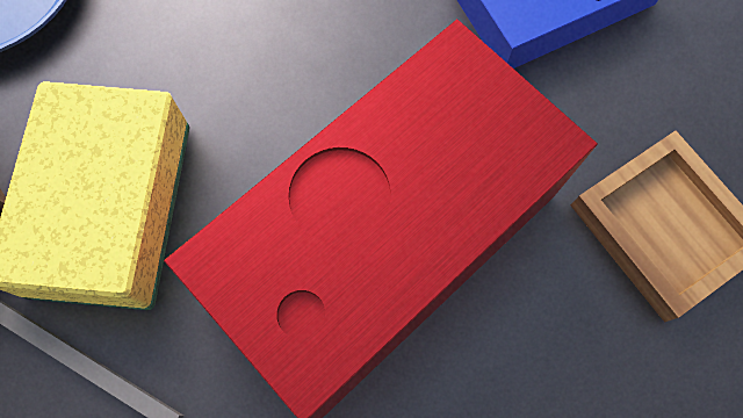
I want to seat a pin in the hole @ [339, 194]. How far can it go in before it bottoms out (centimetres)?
0.3
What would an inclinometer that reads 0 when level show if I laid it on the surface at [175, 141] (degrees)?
90
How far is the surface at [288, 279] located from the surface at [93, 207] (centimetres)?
11.7
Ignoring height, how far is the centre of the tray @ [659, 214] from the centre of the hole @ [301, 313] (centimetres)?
20.3
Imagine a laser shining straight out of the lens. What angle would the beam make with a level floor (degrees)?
72
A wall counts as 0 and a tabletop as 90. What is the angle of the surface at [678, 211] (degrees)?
90
